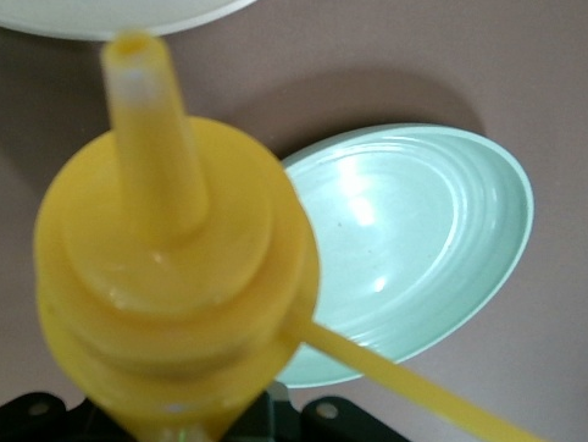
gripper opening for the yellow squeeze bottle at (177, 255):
0.072 metres
